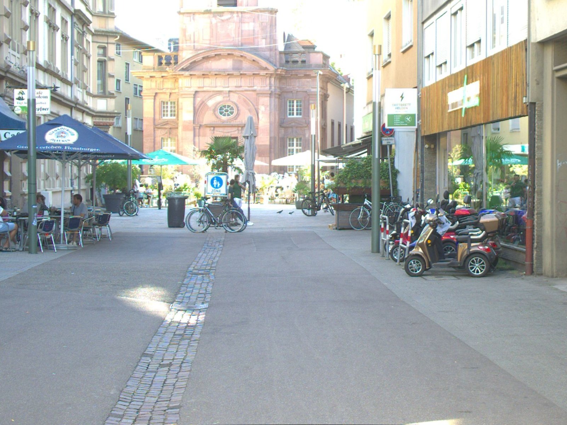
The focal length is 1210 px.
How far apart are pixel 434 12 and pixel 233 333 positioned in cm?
1919

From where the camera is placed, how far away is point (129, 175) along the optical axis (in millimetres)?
52665

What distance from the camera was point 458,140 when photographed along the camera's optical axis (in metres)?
30.7

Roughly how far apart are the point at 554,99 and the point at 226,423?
486 inches

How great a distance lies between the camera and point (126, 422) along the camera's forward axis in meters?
8.23

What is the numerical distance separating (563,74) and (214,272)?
6931 millimetres

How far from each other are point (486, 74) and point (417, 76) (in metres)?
11.0

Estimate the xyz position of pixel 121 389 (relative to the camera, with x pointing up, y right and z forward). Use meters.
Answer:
(-1.36, -1.25, 9.39)

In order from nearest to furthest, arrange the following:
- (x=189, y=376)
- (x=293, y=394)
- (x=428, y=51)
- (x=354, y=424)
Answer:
1. (x=354, y=424)
2. (x=293, y=394)
3. (x=189, y=376)
4. (x=428, y=51)

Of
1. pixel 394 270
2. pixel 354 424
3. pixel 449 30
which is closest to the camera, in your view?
pixel 354 424

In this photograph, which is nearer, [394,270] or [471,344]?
[471,344]

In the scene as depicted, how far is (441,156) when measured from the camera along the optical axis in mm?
30986

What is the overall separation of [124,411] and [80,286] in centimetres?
980

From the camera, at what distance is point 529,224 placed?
21.2 m

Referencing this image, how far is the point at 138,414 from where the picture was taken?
8.69m

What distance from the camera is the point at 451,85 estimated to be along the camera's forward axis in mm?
28038

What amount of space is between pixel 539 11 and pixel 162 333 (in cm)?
931

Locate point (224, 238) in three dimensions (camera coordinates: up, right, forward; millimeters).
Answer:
(-729, -1639, 33911)

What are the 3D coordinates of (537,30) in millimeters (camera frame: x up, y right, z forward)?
(2895, 4083, 19425)

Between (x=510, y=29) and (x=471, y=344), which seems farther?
(x=510, y=29)

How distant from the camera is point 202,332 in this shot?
13.5 metres

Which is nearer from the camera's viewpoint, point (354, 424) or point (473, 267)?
point (354, 424)

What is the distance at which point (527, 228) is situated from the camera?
21502mm
